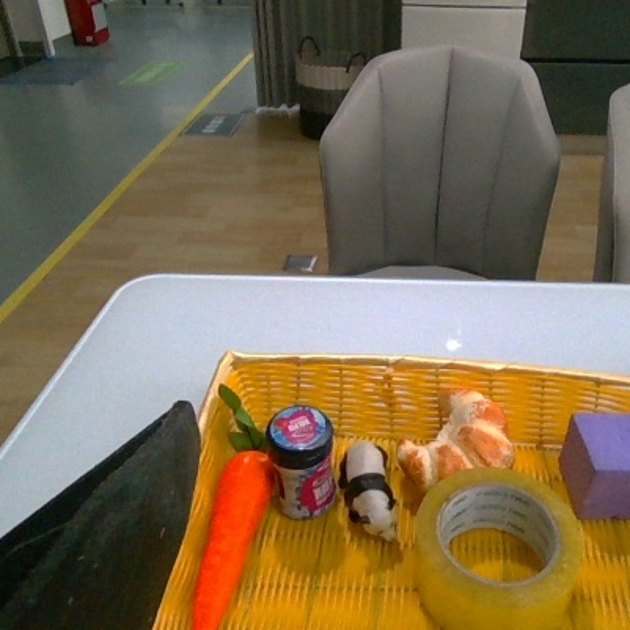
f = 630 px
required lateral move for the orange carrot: left
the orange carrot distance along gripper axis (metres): 0.234
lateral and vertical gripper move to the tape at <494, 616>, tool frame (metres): right: 0.055 / down: 0.285
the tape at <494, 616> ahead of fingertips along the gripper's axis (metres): 0.151
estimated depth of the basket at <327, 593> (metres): 0.428
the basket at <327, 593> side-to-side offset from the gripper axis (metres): left: 0.050
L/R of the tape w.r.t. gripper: right
